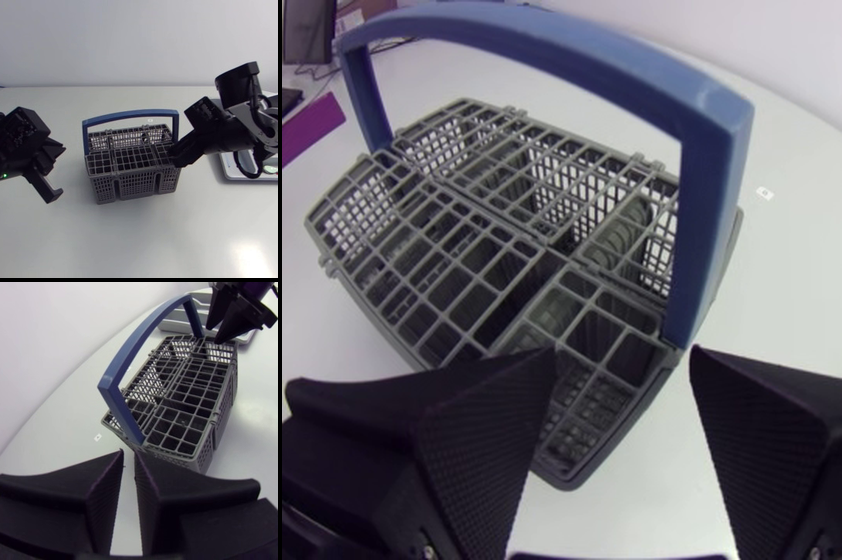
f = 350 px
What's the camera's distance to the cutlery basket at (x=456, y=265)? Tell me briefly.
155 millimetres.
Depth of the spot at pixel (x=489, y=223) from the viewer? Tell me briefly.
I'd say 166 millimetres.
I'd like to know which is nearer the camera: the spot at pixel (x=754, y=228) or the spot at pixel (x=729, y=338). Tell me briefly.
Closer: the spot at pixel (x=729, y=338)
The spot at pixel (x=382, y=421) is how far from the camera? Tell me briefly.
That's 46 millimetres.
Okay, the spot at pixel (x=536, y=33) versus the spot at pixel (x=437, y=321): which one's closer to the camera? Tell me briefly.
Looks like the spot at pixel (x=536, y=33).
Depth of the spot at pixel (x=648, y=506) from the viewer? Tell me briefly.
187 millimetres, roughly.
